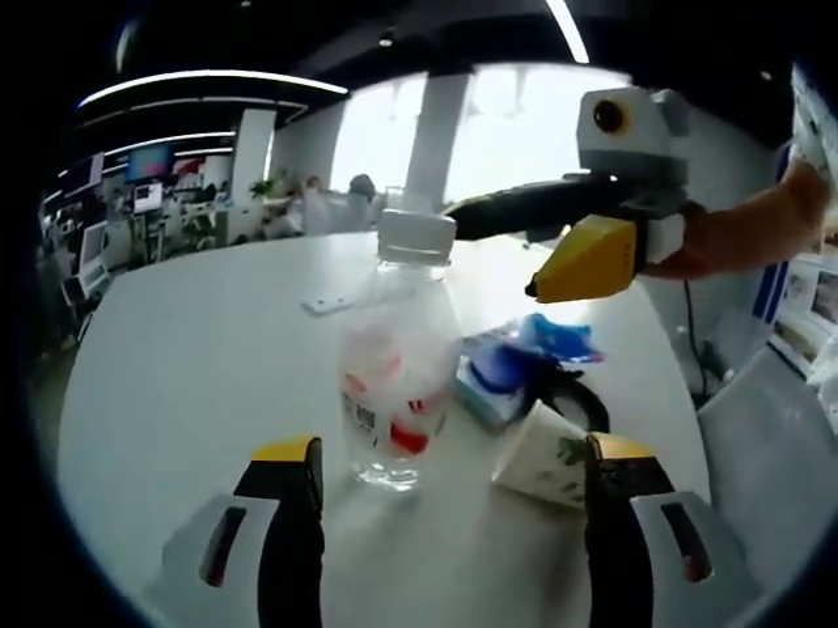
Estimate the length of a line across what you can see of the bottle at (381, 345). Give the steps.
True size ≈ 5.4 cm
Endpoints: (341, 336), (457, 362)
Size in the image = √((457 - 341)² + (362 - 336)²) = 119 px
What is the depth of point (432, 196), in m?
2.849
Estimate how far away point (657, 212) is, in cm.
9.1
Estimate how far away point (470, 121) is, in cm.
239.9
